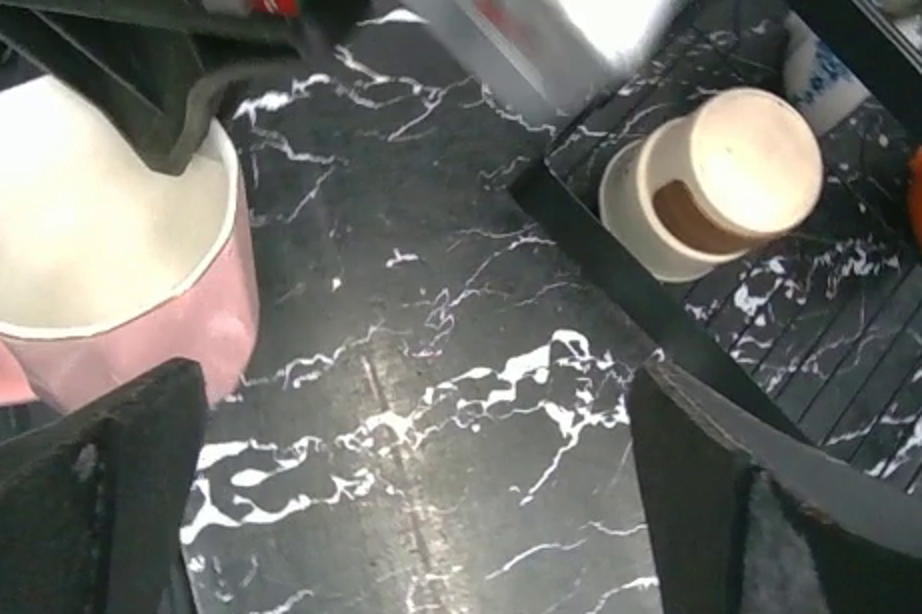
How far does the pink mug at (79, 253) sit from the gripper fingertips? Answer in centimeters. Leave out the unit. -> 16.4
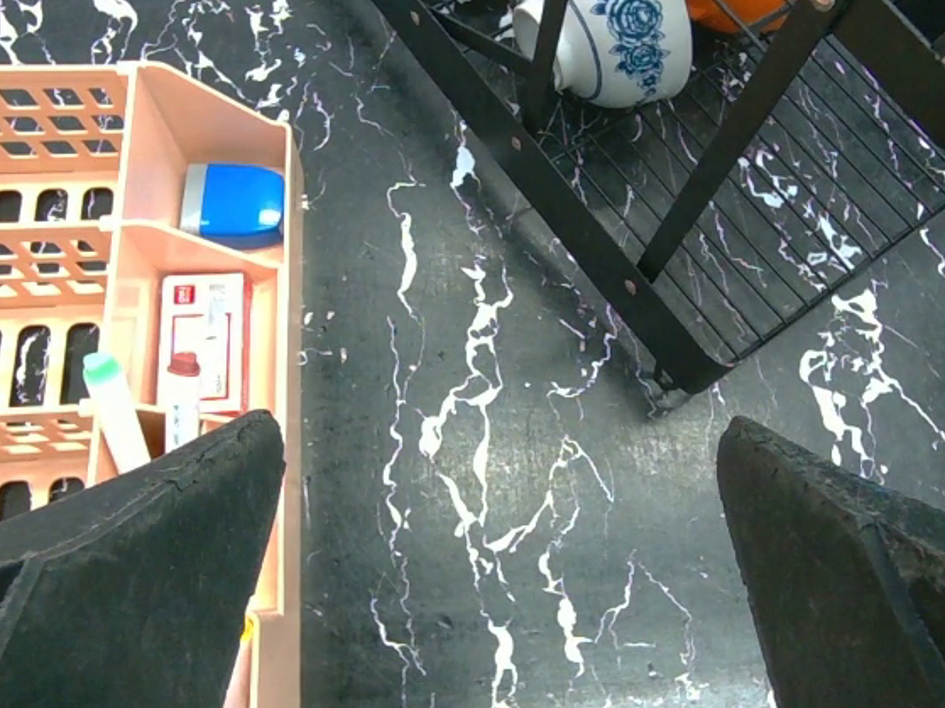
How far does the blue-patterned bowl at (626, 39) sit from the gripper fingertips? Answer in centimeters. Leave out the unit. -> 27.5
